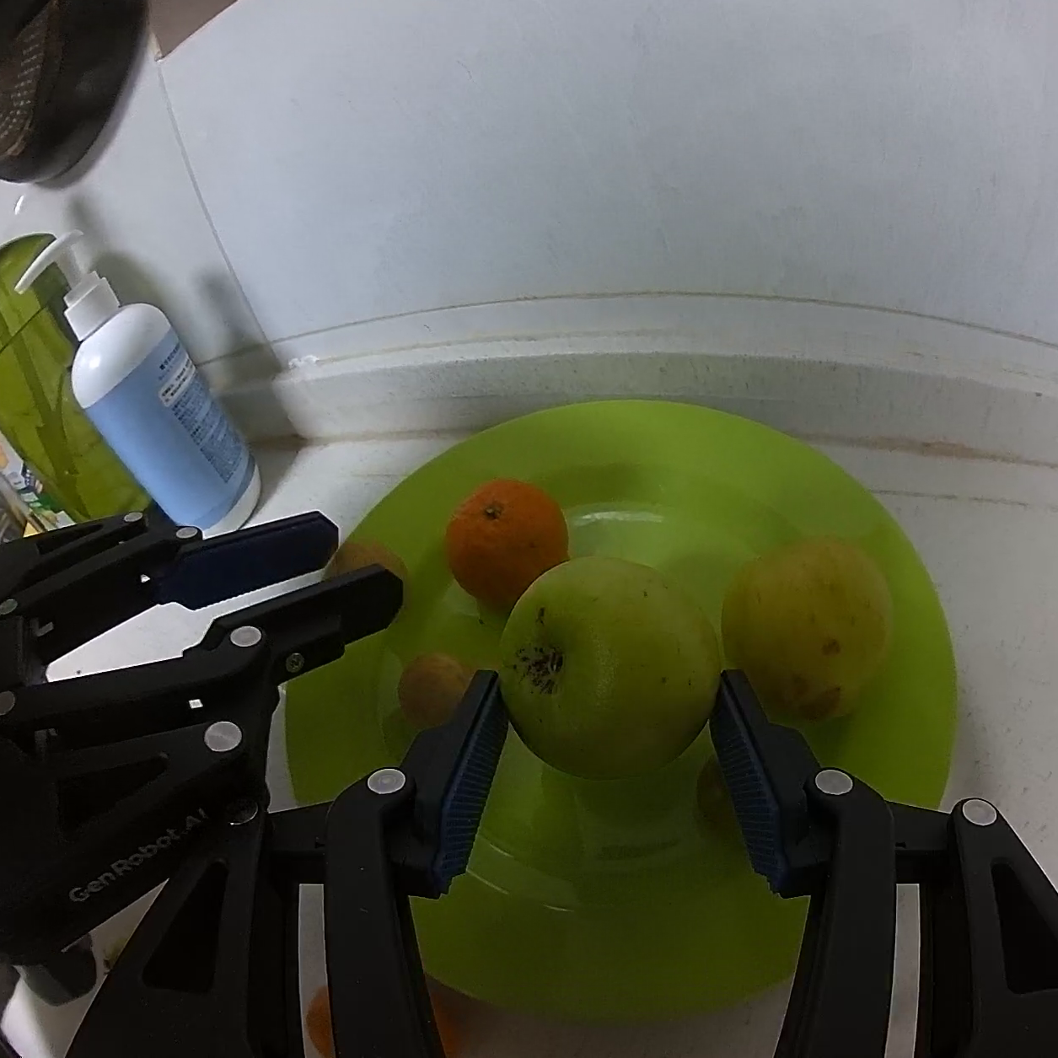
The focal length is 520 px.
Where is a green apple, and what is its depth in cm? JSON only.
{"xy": [610, 667], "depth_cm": 9.5}
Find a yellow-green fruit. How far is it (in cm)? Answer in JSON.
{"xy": [806, 625], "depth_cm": 11.6}
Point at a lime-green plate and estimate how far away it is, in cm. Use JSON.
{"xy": [826, 503], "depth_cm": 17.7}
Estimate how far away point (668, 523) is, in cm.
19.3
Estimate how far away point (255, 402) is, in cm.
24.7
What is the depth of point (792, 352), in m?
0.192
